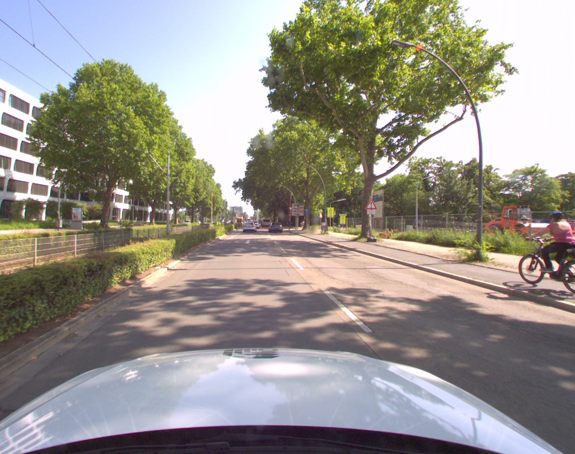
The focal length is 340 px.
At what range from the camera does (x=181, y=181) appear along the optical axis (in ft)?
229

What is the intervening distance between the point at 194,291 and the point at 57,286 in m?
2.77

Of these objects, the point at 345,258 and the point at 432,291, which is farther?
the point at 345,258

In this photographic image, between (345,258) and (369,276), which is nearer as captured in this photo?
(369,276)

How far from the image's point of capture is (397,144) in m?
26.0

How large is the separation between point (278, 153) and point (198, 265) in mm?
40399

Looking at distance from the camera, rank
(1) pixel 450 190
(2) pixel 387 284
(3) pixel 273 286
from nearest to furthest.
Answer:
(3) pixel 273 286, (2) pixel 387 284, (1) pixel 450 190

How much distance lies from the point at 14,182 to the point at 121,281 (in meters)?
62.4

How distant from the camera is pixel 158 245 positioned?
34.1ft

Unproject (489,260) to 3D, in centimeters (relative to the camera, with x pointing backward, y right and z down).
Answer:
(-1346, 730, 120)

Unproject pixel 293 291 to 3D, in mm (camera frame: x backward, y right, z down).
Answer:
(-7184, 83, 1342)

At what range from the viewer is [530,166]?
186ft

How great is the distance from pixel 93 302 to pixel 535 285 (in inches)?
374

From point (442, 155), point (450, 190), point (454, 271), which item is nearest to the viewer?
point (454, 271)

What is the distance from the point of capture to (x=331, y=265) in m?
11.7

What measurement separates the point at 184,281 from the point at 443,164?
54.5 m

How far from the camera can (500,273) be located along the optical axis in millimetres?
10291

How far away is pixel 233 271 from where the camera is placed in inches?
382

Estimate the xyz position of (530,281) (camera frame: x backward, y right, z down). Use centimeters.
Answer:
(-922, 593, 132)

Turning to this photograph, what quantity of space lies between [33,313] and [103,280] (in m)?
2.19

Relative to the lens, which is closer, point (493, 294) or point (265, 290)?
point (265, 290)

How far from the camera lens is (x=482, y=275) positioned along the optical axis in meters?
10.0

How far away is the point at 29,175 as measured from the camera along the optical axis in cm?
5540
